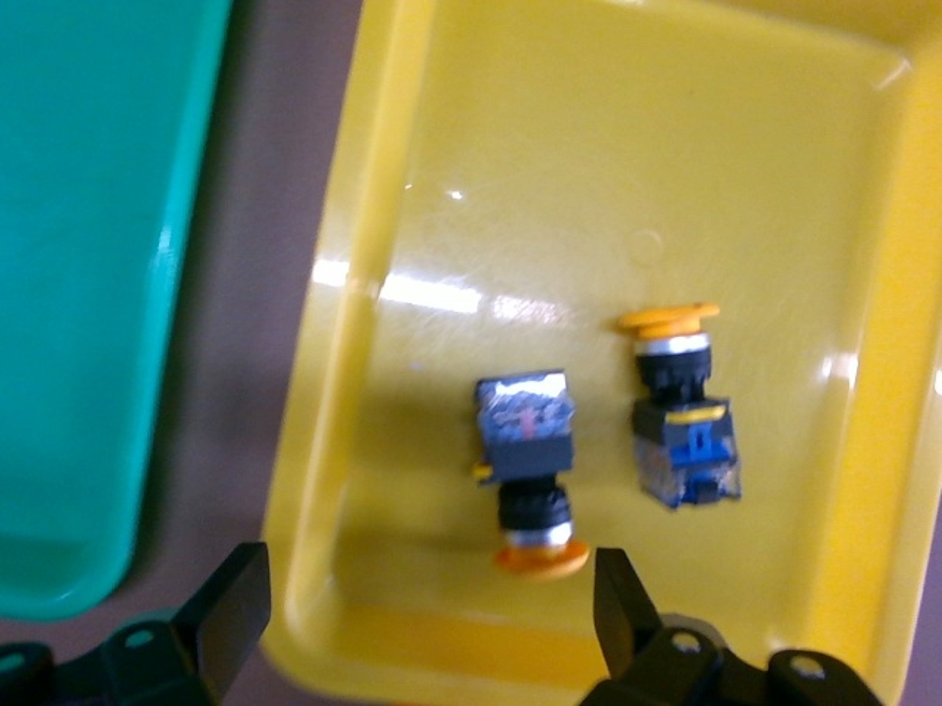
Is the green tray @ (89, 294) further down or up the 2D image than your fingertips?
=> The green tray @ (89, 294) is further up in the 2D image.
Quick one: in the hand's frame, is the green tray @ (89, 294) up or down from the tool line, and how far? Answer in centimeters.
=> In the gripper's own frame, the vertical correction needed to align with the green tray @ (89, 294) is 7.6 centimeters up.
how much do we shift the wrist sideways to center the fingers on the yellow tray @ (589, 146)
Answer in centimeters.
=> The left-right offset of the yellow tray @ (589, 146) with respect to the end effector is 6.1 centimeters right.
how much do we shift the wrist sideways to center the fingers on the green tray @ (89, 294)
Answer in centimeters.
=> The left-right offset of the green tray @ (89, 294) with respect to the end effector is 14.5 centimeters left.
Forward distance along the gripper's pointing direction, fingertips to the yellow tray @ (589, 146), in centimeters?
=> Depth-wise, along the approach, the yellow tray @ (589, 146) lies in front of the fingers by 9.7 centimeters.
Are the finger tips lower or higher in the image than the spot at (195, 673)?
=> In the image, the finger tips appear higher than the spot at (195, 673).
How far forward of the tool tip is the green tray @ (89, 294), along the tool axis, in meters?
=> Counting only the direction the gripper points, the green tray @ (89, 294) is ahead of the jaw tips by 0.075 meters.
